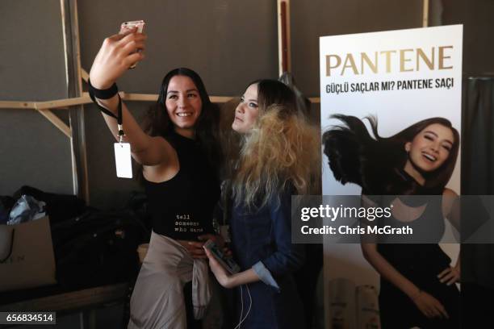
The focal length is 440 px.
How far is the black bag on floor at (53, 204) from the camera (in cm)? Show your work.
Opposite edges: (14, 195), (86, 210)
True size ≈ 38.4 cm
Apparent size = √((86 - 14)² + (210 - 195)²) = 74 px
Depth = focal length × true size / apparent size = 440 × 38.4 / 74 = 228.3 cm
